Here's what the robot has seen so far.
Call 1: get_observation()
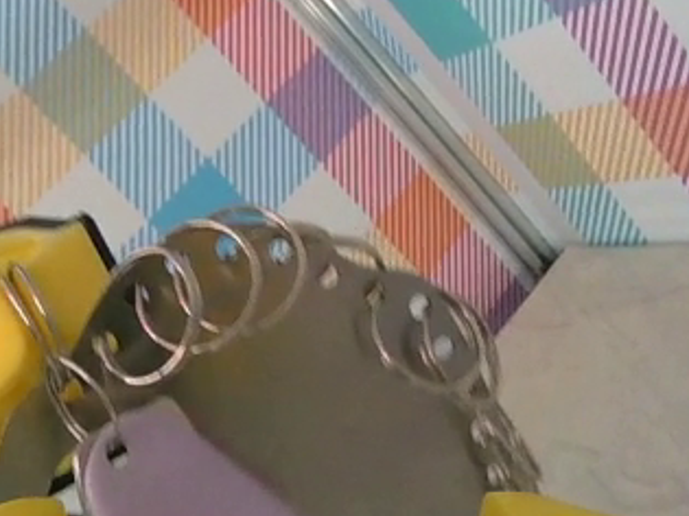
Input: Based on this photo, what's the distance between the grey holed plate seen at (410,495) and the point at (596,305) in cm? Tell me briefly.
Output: That's roughly 72.3 centimetres.
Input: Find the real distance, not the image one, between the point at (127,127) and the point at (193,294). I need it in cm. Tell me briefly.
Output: Straight line: 71.1 centimetres.
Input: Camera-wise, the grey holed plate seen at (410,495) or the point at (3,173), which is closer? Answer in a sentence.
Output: The grey holed plate seen at (410,495) is nearer the lens.
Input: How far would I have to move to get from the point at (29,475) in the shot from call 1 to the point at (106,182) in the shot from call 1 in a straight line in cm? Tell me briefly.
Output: Close to 67.4 centimetres.
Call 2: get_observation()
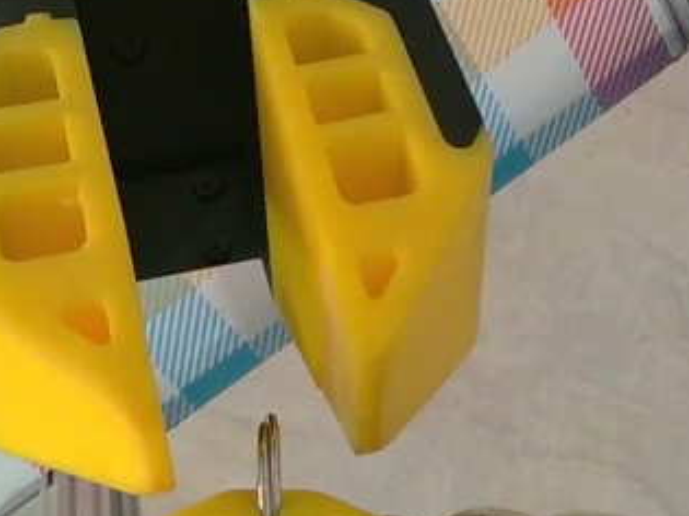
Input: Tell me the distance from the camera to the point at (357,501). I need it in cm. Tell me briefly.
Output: Estimated at 63.9 centimetres.
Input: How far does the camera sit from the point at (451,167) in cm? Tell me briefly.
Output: Close to 10.6 centimetres.
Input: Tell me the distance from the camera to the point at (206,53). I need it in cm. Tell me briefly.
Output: Depth: 14.5 centimetres.
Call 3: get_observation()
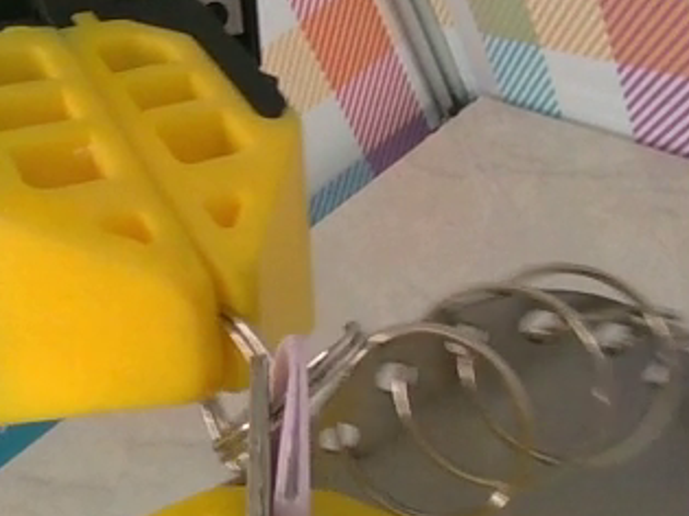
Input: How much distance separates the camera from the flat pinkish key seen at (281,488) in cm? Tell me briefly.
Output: It's about 7.1 centimetres away.
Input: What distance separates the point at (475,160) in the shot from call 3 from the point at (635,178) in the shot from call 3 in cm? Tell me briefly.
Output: About 16.1 centimetres, straight-line.
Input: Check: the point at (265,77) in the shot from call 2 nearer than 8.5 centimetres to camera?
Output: no
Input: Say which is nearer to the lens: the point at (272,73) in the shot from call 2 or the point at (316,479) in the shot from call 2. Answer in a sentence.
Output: The point at (272,73) in the shot from call 2 is closest.
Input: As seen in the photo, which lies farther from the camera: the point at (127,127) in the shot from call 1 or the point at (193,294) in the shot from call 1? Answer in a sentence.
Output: My answer is the point at (127,127) in the shot from call 1.
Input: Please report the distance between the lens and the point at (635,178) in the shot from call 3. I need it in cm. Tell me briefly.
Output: Around 73.3 centimetres.
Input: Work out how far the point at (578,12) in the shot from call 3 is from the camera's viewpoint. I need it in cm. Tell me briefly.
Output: 72.4 centimetres.
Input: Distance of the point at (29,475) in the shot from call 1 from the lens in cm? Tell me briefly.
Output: Somewhere near 16.6 centimetres.
